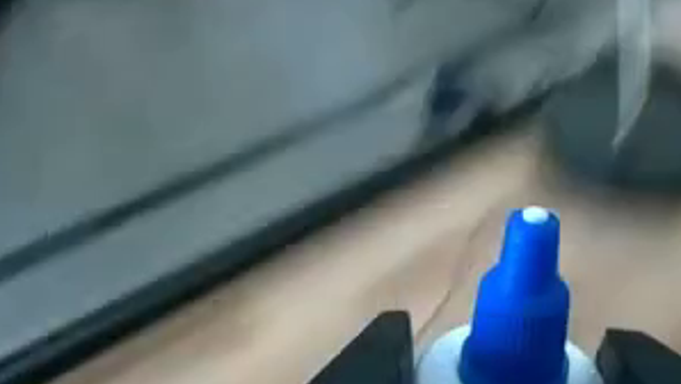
Q: In this picture, how far from the camera is the spot at (181, 156)?
A: roughly 1.97 meters
Q: In this picture, how far from the camera is the spot at (398, 83)?
A: roughly 2.26 meters
Q: In this picture, how far from the camera is the spot at (343, 305)?
A: roughly 0.48 meters
Q: In this picture, how far from the camera is the spot at (401, 42)?
A: roughly 2.46 meters
Q: In this picture, how far from the camera is the spot at (76, 177)?
A: roughly 1.90 meters
